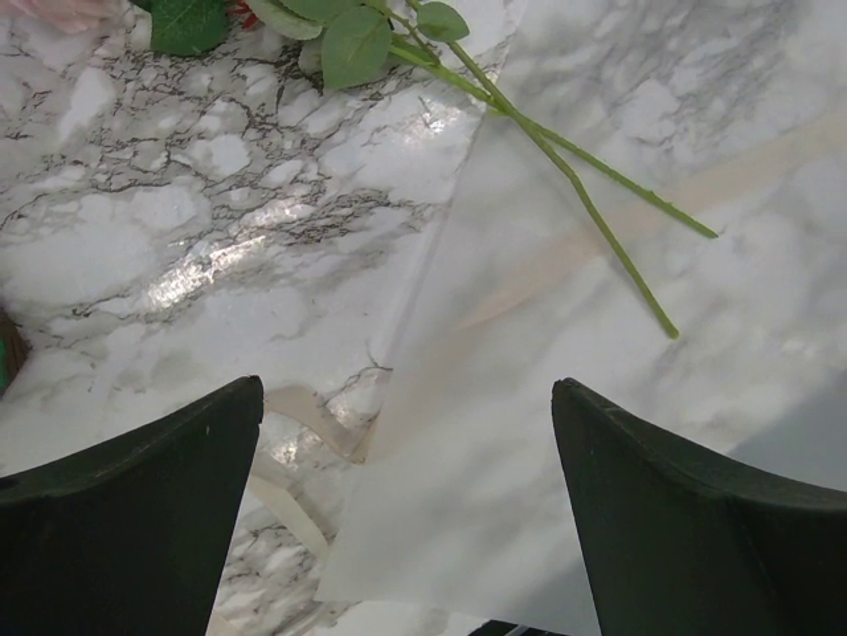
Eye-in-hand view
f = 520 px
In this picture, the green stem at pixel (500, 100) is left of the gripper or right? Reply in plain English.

For alignment with the green stem at pixel (500, 100), the direction of travel is right.

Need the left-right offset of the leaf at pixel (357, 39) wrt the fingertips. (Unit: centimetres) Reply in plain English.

Seen from the wrist camera, the leaf at pixel (357, 39) is offset from the fingertips by 2.8 cm left.

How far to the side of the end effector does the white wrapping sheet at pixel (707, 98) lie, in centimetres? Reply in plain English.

Taken left-right from the claw, the white wrapping sheet at pixel (707, 98) is located 19.4 cm right.

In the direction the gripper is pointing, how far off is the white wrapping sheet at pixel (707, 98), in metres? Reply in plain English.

Projected onto the approach axis, the distance from the fingertips to the white wrapping sheet at pixel (707, 98) comes to 0.255 m.

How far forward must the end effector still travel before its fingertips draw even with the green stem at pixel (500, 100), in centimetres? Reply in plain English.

Moving straight along its axis, the tool tip reaches the level of the green stem at pixel (500, 100) after 21.7 cm.

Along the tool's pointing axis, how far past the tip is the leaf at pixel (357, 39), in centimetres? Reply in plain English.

The gripper's remaining advance to be level with the leaf at pixel (357, 39) is 18.9 cm.

